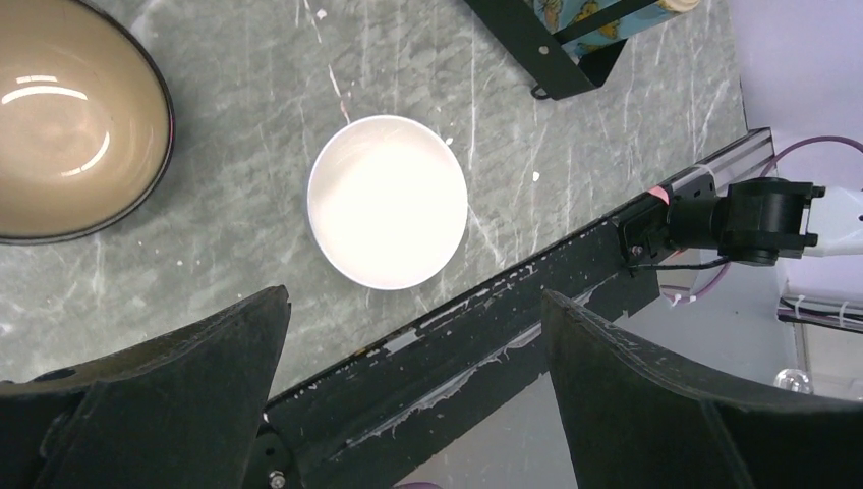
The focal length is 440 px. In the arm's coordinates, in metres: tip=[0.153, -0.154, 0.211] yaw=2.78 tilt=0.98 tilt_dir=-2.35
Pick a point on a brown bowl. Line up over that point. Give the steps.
Brown bowl: pixel (84, 97)
Going straight down, the gripper lands at: (279, 263)
Gap right in the picture: about -0.113 m
Gap up in the picture: about 0.101 m
Picture right, in the arm's axes = (cos(yaw), sin(yaw)) = (cos(2.78), sin(2.78)) = (-0.935, 0.354)
Picture up, in the arm's axes = (-sin(yaw), cos(yaw)) = (-0.354, -0.935)
Move = gap right * picture right + gap up * picture up = -0.113 * (-0.935, 0.354) + 0.101 * (-0.354, -0.935) = (0.070, -0.134) m
Target = tip + move = (0.153, -0.154) + (0.070, -0.134) = (0.223, -0.288) m
Distance to move = sqrt(0.070^2 + (-0.134)^2) = 0.151 m
Lined up to begin with (within 0.02 m)? 0.151 >= 0.02, so no
